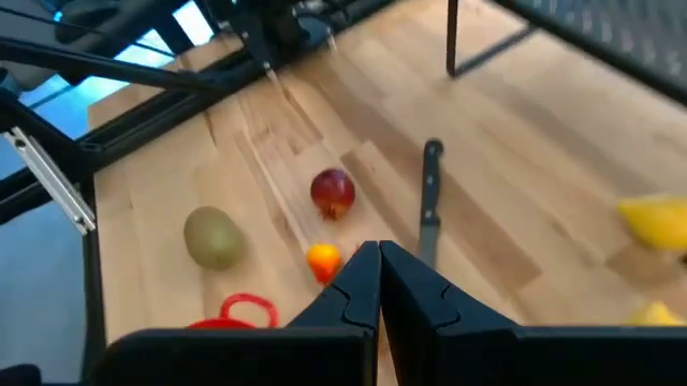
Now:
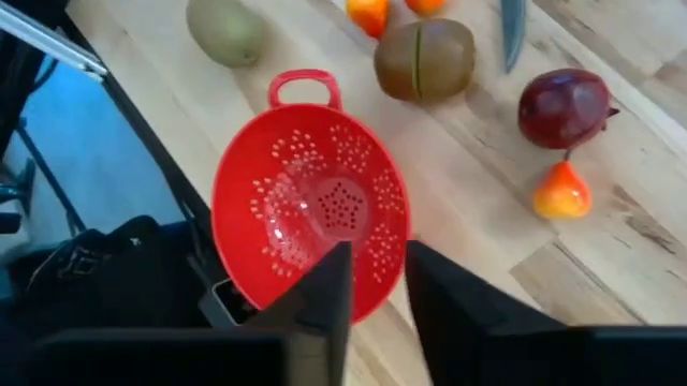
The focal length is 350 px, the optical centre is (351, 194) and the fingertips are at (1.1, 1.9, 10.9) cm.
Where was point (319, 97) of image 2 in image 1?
[260, 320]
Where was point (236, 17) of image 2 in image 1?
[224, 234]
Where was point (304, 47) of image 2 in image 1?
[266, 271]
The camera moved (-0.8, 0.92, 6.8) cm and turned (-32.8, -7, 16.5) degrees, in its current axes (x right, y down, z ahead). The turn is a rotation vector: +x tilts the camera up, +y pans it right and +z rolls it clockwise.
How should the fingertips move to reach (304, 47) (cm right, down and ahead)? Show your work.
Match in image 1: (266, 271)
Lens distortion: small
Corrected for the turn = (266, 271) rotated by (32.8, 7, -16.5) degrees = (305, 83)
Disparity in y = 83 - 47 = 36 px
Pixels from centre = 83 - 194 = -111 px
Depth = (focal length * move down - pixels from centre * move ahead) / disparity = (350 * 0.92 - (-111) * 6.8) / 36 = (322 - (-754.8)) / 36 = 1076.8 / 36 = 29.9 cm
Right of the camera = (x - centre x) * depth / focal length = (304 - 351) * 29.9 / 350 = -4.0 cm
Down from the camera = (y - centre y) * depth / focal length = (47 - 194) * 29.9 / 350 = -12.6 cm
Offset = (right, down, depth) - fingertips = (-4.0, -12.6, 29.9) - (1.1, 1.9, 10.9) = (-5.1, -14.5, 19.0) cm
Is that point where the fingertips would close? no
